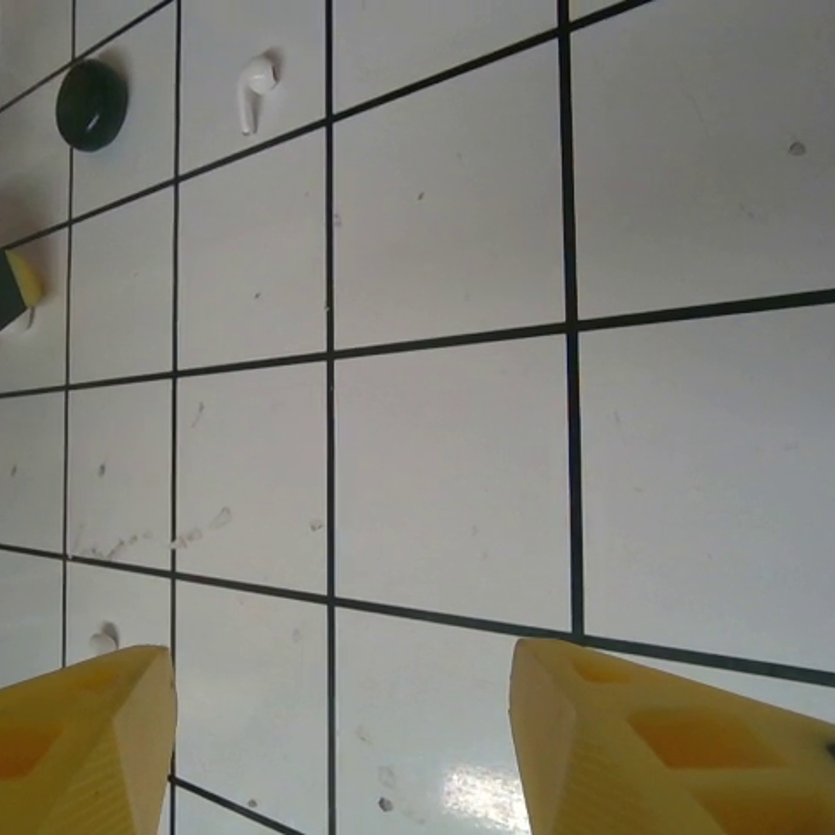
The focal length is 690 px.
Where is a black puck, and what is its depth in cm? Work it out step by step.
Pixel: (93, 96)
Opposite edges: (77, 148), (104, 65)
Span in pixels = √((104 − 77)² + (148 − 65)²) = 87 px
Physical span ≈ 4.7 cm
Depth = focal length × physical span / span in pixels = 690 × 4.7 / 87 = 37.3 cm
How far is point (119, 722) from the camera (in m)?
0.073
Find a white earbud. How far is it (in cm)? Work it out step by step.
Pixel: (260, 73)
Opposite edges: (240, 119), (268, 57)
Span in pixels = √((268 − 240)² + (119 − 57)²) = 68 px
Physical span ≈ 2.9 cm
Depth = focal length × physical span / span in pixels = 690 × 2.9 / 68 = 29.4 cm
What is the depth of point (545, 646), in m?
0.085
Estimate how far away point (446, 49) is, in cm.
25.5
